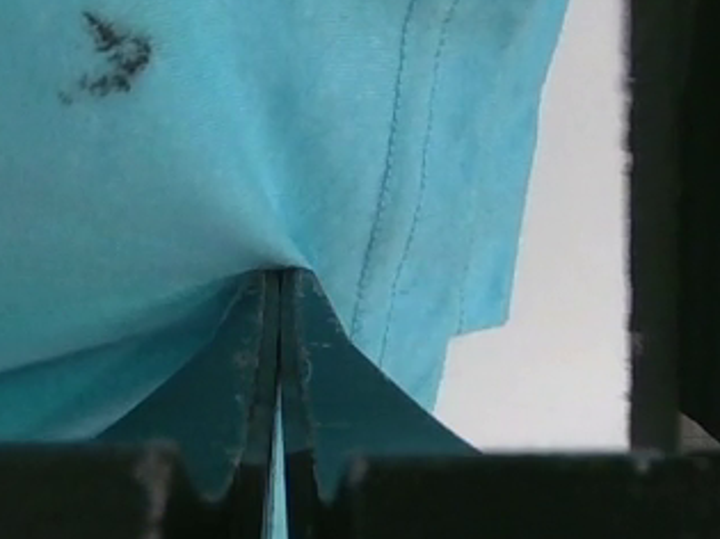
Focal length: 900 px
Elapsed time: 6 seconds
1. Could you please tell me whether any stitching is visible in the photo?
Yes, it is.
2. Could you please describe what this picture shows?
A dark two-fingered gripper is pinching a piece of light blue fabric with stitched seams and a dark mark, lying over a white surface.
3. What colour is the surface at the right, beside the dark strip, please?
White or pale grey.
4. What's the straight distance from the spot at pixel [193, 261] over to the turquoise cloth located at [8, 92]? I need it in centimetres. Answer in a sentence.
Between the spot at pixel [193, 261] and the turquoise cloth located at [8, 92], the distance is 3.6 cm.
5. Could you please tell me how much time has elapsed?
The elapsed time is 6 seconds.
6. Which is nearest the camera out of the turquoise cloth located at [8, 92] and the spot at pixel [558, 78]? Answer in a sentence.
Between the turquoise cloth located at [8, 92] and the spot at pixel [558, 78], the lens is nearest to the turquoise cloth located at [8, 92].
